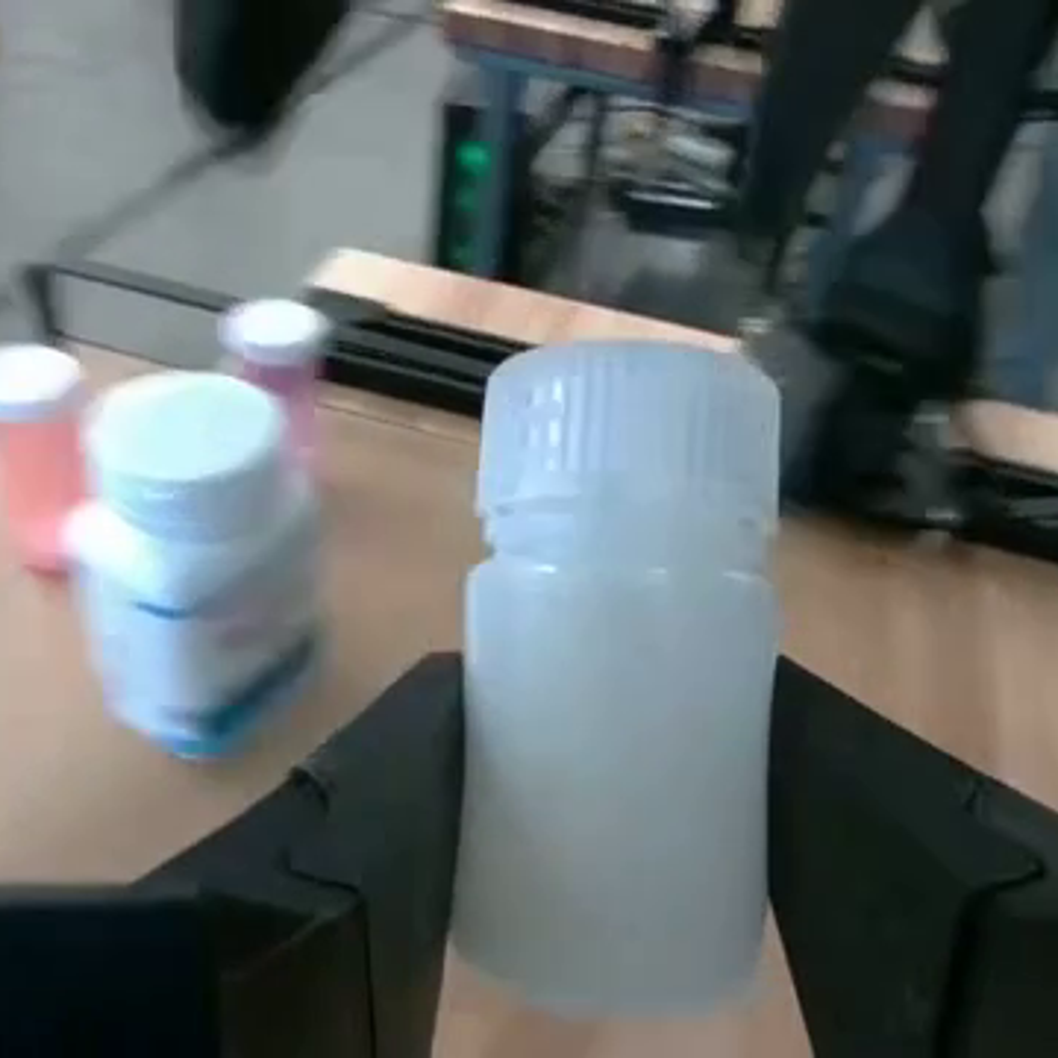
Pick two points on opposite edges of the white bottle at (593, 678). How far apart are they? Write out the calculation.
Actual size ~ 3.0 cm
Edges: (467, 673), (772, 686)
Apparent size = sqrt((772 - 467)**2 + (686 - 673)**2) = 305 px
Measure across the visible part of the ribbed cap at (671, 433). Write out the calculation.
Actual size ~ 3.1 cm
Edges: (484, 424), (777, 439)
Apparent size = sqrt((777 - 484)**2 + (439 - 424)**2) = 293 px
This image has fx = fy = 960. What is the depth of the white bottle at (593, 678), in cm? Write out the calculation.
Depth = focal length * actual size / apparent size = 960 * 3.0 / 305 = 9.4 cm
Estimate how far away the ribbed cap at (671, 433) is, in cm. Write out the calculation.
Depth = focal length * actual size / apparent size = 960 * 3.1 / 293 = 10.2 cm
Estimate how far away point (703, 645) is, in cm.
9.1
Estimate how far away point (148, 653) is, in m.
0.210
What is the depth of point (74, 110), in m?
3.102
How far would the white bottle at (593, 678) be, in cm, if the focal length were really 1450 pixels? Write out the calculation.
Depth = focal length * actual size / apparent size = 1450 * 3.0 / 305 = 14.3 cm
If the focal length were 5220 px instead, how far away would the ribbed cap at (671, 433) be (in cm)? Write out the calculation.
Depth = focal length * actual size / apparent size = 5220 * 3.1 / 293 = 55.2 cm
